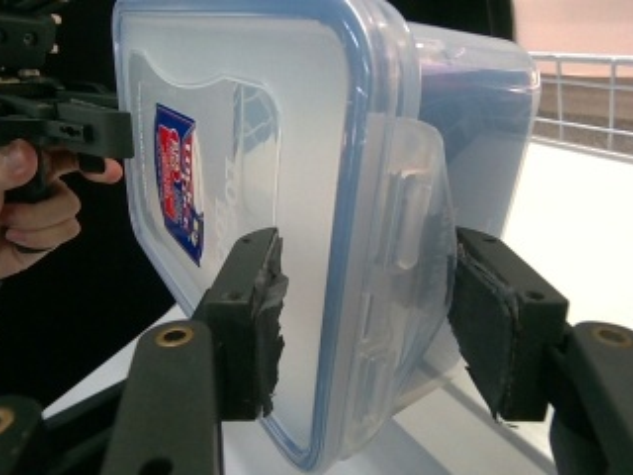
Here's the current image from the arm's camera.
Operator: Can you tell me whether the spot at (x=479, y=250) or the spot at (x=238, y=357) is closer to the camera?
Robot: the spot at (x=238, y=357)
Operator: Can you tell me whether the spot at (x=48, y=309) or the spot at (x=531, y=430) is closer to the camera?
Robot: the spot at (x=531, y=430)
Operator: Can you tell me whether the spot at (x=424, y=428) or the spot at (x=68, y=204) is closer to the camera?
Robot: the spot at (x=68, y=204)
Operator: Can you tell how far the spot at (x=479, y=412) is from the camera, in millimeters?
Robot: 332 mm
Operator: In three-dimensional space, how far apart are the spot at (x=68, y=204) and the spot at (x=238, y=357), in millimeters?
Robot: 280 mm
Operator: Can you estimate how far the spot at (x=531, y=430) is from the spot at (x=48, y=309), in millimeters?
Robot: 1250 mm
